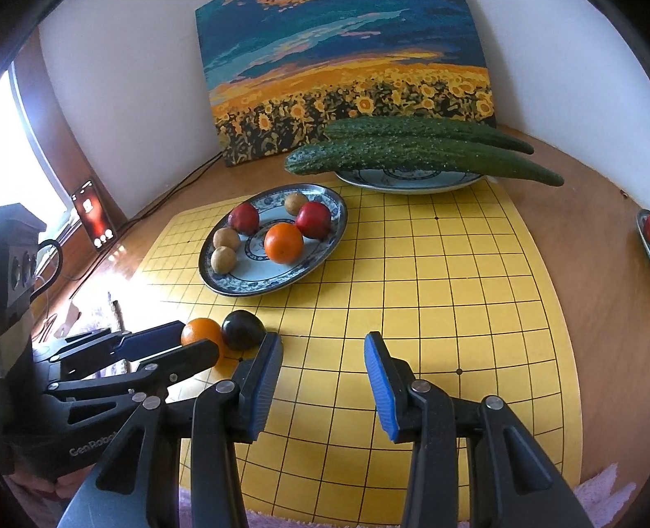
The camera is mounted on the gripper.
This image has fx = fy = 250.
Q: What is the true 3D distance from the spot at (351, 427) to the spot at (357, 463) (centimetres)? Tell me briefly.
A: Close to 2.1 centimeters.
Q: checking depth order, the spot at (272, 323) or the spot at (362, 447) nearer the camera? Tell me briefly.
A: Pretty sure it's the spot at (362, 447).
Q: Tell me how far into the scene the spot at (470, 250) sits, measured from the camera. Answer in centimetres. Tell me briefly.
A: Somewhere near 17.3 centimeters.
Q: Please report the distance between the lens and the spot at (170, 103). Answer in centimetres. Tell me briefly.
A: Around 38.3 centimeters.
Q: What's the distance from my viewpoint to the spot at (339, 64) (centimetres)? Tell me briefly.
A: 30.9 centimeters.
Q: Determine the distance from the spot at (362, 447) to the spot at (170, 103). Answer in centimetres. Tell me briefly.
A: Roughly 63.0 centimeters.
